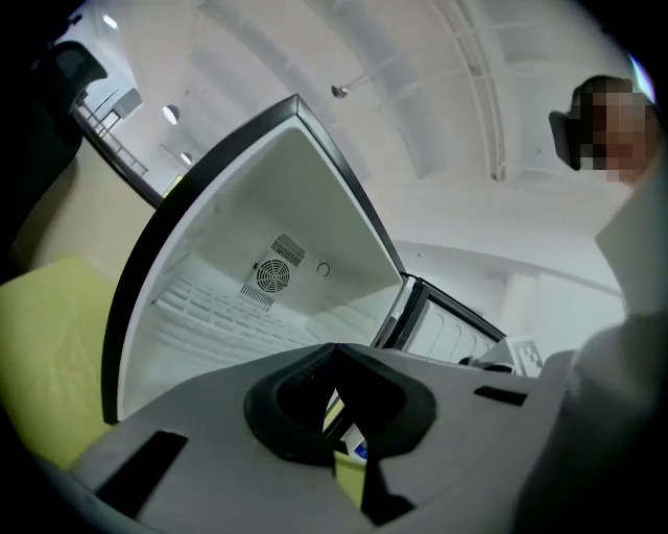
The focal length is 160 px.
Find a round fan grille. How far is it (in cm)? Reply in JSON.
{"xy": [271, 276], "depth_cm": 35.8}
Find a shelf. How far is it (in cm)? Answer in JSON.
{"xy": [225, 313], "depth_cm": 22.0}
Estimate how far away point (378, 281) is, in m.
0.387
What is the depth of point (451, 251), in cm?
154.2
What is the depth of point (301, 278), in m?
0.418
